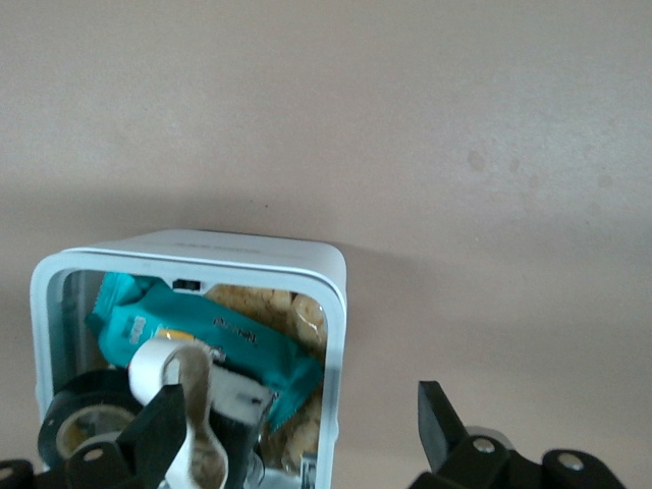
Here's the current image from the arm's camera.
Is point 80,440 nearer to the camera than point 94,155, or the other way round?
(a) point 80,440 (b) point 94,155
(a) point 80,440
What distance is point 53,437 from the camera at?
(a) 116 mm (b) 183 mm
(b) 183 mm
Could you work out the distance between point 539,238 and point 525,308?
(a) 52 mm (b) 28 mm
(a) 52 mm
How far off is point 366,301 from whoever took this picture?
(a) 148 mm (b) 1186 mm (c) 297 mm (d) 593 mm
(c) 297 mm
Estimate, in the real 3D scene, the distance from point 504,339 to point 366,301.
(a) 68 mm (b) 170 mm (c) 107 mm
(c) 107 mm
Say the depth of point 504,339.
(a) 293 mm (b) 491 mm (c) 175 mm (d) 105 mm
(a) 293 mm
Under 700 mm from the camera, point 525,308?
(a) No (b) Yes
(b) Yes
